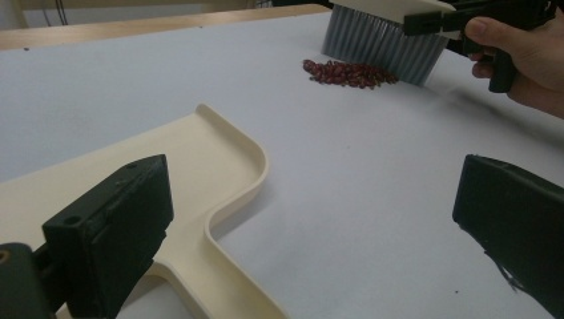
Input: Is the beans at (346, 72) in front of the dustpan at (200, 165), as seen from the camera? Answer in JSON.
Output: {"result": false}
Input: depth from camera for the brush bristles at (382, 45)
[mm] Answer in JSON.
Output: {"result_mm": 379}
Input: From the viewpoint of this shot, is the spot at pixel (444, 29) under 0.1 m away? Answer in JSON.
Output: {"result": false}
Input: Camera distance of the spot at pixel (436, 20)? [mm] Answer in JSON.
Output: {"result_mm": 324}
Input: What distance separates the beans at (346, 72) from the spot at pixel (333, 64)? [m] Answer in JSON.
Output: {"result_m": 0.025}
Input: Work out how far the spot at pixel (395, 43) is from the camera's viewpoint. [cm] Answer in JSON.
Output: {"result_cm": 37.2}
